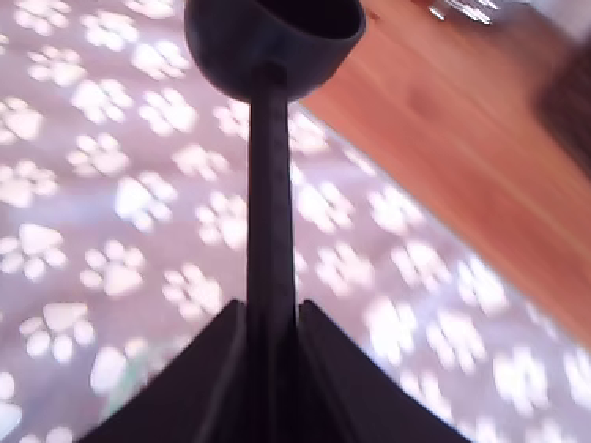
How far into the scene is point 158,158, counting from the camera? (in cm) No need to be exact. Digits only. 40
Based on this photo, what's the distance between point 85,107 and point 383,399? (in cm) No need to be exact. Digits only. 35
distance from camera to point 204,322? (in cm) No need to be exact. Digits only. 36
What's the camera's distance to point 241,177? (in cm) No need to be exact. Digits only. 41
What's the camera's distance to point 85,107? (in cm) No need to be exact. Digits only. 41
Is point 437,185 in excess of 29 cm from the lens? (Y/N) Y
